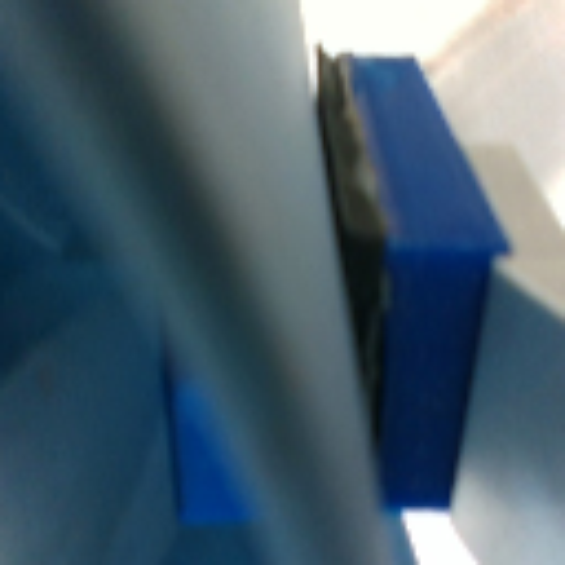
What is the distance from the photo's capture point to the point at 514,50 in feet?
0.776

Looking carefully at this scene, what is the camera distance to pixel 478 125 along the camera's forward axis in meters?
0.245

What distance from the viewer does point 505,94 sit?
243mm

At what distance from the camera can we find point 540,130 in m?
0.252

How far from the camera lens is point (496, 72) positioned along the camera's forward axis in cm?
23.8

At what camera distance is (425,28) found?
225 millimetres

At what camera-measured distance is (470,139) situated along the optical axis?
24.6cm

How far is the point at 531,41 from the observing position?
9.32 inches
